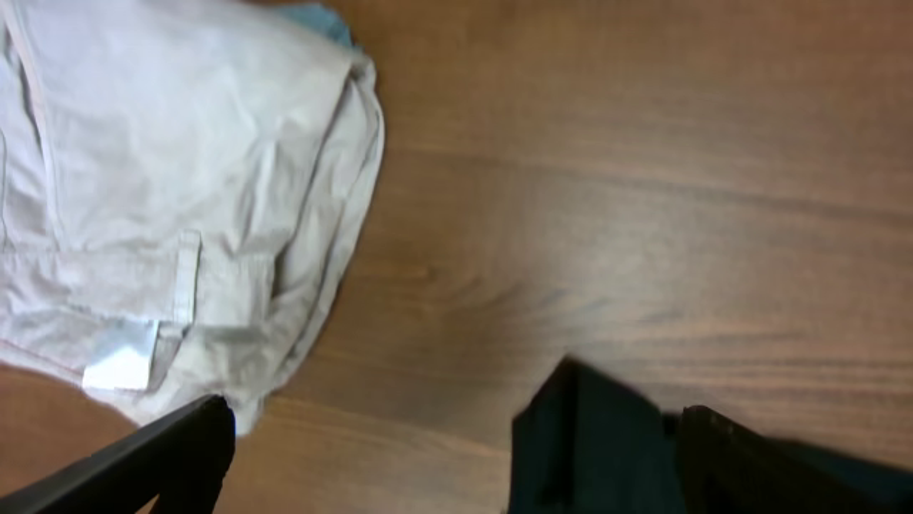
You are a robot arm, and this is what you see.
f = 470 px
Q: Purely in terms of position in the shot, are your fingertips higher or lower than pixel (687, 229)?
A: In the shot, the fingertips appear lower than pixel (687, 229).
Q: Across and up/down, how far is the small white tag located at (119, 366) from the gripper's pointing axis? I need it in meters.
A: It's 0.201 meters to the left and 0.106 meters down.
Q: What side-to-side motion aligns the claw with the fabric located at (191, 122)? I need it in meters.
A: It's 0.164 meters to the left.
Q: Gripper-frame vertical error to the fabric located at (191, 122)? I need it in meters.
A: The up/down offset of the fabric located at (191, 122) from the tool axis, in the gripper's own frame, is 0.023 meters up.
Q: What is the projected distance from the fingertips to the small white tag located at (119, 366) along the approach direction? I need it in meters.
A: Looks like 0.145 meters.
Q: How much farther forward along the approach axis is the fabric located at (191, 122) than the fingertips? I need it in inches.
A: Approximately 8.7 inches.
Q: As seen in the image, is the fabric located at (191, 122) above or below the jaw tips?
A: In the image, the fabric located at (191, 122) is above the jaw tips.
